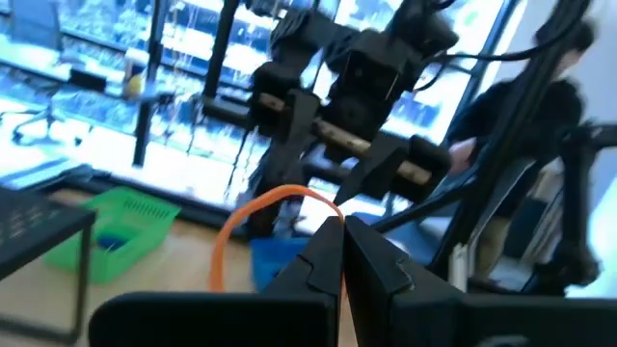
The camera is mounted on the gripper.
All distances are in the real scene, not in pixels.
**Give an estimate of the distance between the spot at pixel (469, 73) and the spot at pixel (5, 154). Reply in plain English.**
approx 3.95m

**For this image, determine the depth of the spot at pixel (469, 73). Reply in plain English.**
Roughly 3.08m from the viewpoint.

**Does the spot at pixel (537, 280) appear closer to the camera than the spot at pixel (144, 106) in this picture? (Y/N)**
Y

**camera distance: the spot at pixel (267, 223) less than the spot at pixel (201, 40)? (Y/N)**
Y

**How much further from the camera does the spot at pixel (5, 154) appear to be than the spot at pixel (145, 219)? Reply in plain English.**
It's 1.68m deeper.

